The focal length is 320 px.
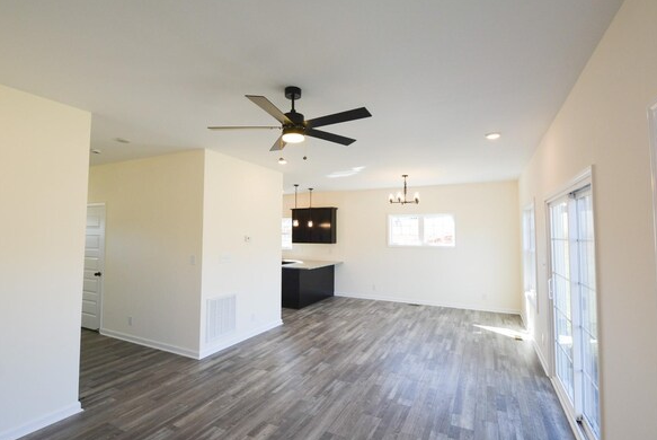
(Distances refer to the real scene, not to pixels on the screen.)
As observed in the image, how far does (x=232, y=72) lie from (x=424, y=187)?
5964mm

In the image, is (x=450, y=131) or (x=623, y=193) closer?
(x=623, y=193)

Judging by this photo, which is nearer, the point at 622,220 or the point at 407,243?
the point at 622,220

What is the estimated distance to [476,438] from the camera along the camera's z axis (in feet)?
8.55

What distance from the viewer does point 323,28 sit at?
1748mm

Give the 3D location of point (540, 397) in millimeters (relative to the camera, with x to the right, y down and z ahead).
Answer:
(2101, 1764, 3242)

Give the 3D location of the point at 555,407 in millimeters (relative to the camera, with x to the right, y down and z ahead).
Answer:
(2113, 1754, 3053)

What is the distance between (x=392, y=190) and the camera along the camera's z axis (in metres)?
7.78

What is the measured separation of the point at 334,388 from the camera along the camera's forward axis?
3.39m

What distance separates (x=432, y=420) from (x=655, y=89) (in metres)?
2.79

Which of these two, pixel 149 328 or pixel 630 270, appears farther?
pixel 149 328

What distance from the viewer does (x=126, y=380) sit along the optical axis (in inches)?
137

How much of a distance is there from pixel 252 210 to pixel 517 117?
149 inches

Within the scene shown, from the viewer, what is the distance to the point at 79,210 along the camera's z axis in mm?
2927

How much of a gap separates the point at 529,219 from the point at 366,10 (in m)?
5.09

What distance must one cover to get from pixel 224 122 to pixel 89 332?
14.4ft

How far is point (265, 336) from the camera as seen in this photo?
5001 mm

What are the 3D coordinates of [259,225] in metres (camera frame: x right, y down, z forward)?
(-1.16, 0.08, 5.29)

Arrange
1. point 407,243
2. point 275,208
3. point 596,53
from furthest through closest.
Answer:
1. point 407,243
2. point 275,208
3. point 596,53

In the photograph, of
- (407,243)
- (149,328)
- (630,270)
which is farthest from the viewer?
(407,243)

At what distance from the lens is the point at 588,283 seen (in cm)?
250

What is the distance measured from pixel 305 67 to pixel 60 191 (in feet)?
8.07

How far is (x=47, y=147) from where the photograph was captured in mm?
2705
